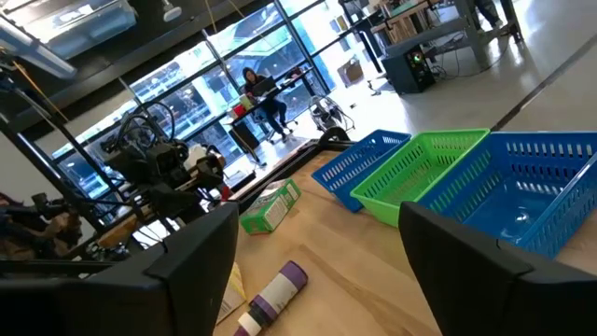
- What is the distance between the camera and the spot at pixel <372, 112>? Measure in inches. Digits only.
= 146.5
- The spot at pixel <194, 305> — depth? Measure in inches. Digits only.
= 2.8
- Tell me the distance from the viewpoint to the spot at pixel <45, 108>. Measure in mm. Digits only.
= 3588
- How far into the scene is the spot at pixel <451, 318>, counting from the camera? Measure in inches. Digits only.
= 3.1
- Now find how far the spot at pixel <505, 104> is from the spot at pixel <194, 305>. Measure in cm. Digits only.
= 267.2
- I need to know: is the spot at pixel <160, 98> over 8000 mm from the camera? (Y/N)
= N.
